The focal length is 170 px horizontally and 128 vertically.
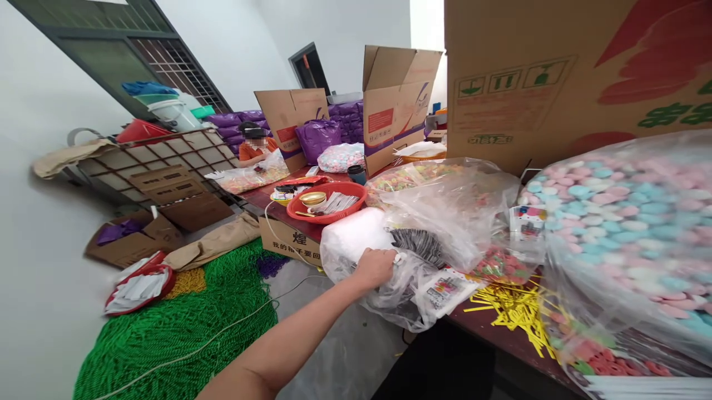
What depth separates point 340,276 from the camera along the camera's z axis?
40.2 cm

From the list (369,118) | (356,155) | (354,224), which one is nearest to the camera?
(354,224)

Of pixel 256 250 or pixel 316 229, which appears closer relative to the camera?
pixel 316 229

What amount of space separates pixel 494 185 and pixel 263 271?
143.0 centimetres

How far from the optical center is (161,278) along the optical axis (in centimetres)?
103.9

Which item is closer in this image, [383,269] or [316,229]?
[383,269]

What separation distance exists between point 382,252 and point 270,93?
114.5 centimetres

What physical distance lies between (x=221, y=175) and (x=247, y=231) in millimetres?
569

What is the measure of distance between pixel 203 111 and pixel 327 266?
2631 millimetres

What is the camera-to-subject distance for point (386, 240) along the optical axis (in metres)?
0.46

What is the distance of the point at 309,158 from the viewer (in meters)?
1.26

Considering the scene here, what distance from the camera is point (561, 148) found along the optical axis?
46.5 centimetres

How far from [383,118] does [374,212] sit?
1.917 feet

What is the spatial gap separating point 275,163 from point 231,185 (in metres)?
0.35

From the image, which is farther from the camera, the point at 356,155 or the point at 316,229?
the point at 356,155

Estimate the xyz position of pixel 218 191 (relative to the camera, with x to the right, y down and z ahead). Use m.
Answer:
(-1.780, -0.153, 2.293)

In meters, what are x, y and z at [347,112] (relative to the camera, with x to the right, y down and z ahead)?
(-0.091, -1.577, 2.373)

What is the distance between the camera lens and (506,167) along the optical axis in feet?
1.92

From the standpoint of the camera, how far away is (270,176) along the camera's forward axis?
3.945 feet

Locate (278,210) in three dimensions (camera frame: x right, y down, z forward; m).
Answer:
(-0.351, 0.063, 0.808)

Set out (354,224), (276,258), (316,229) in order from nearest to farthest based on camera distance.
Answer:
(354,224)
(316,229)
(276,258)

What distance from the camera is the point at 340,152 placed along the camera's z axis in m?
1.03

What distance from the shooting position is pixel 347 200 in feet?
2.12
